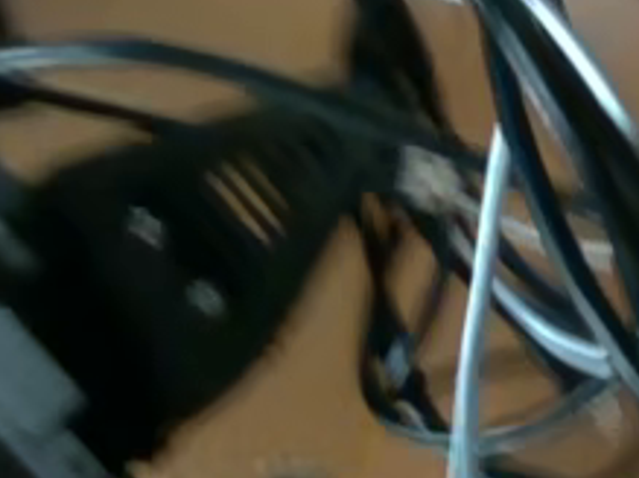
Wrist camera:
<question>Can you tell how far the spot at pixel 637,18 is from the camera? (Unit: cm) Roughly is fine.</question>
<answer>57 centimetres.</answer>
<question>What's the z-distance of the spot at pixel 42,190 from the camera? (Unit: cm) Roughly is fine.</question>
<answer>22 centimetres.</answer>
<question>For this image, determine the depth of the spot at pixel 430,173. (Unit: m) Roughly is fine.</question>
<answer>0.22 metres.</answer>
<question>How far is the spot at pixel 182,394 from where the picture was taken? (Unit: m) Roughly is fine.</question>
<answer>0.22 metres.</answer>
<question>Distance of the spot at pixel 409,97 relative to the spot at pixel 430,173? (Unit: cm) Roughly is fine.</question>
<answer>2 centimetres.</answer>
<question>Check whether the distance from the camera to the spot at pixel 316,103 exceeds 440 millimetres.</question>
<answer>Nope.</answer>
